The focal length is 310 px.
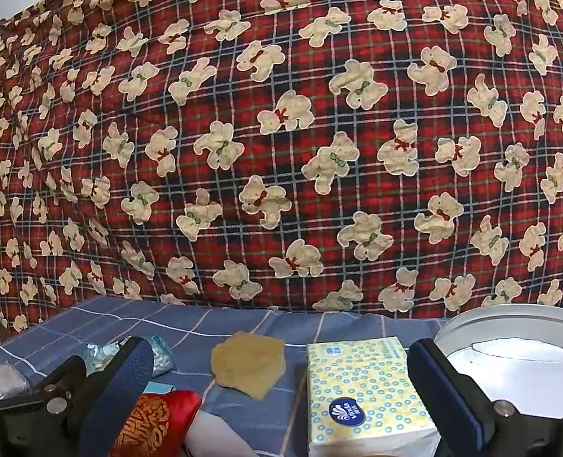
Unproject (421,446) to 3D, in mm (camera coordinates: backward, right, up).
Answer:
(-152, 95, -143)

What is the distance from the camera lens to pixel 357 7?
0.365 m

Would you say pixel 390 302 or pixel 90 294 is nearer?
pixel 390 302

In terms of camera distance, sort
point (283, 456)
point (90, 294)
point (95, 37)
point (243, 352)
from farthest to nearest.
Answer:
1. point (90, 294)
2. point (95, 37)
3. point (243, 352)
4. point (283, 456)

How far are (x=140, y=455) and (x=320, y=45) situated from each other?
471mm

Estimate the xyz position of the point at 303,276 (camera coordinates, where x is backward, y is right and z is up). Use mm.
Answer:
(-442, 31, -69)

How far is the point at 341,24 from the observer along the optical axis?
368 mm

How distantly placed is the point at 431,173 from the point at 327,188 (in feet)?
0.482

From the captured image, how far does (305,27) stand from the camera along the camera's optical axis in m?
0.382

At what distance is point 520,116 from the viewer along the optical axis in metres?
0.339

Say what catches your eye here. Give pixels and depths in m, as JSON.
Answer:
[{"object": "red pouch", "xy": [146, 433], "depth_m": 0.131}, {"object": "sponge", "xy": [248, 363], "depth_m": 0.270}, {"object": "yellow-dotted tissue pack", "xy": [364, 395], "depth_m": 0.191}]

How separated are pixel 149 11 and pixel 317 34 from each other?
0.317 metres

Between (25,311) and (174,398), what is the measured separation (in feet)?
2.513

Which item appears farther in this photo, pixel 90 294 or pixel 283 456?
pixel 90 294

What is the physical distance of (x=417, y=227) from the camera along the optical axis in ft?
1.311

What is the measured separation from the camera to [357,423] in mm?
166

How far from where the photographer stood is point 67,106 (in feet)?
1.544

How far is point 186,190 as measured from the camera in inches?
17.47
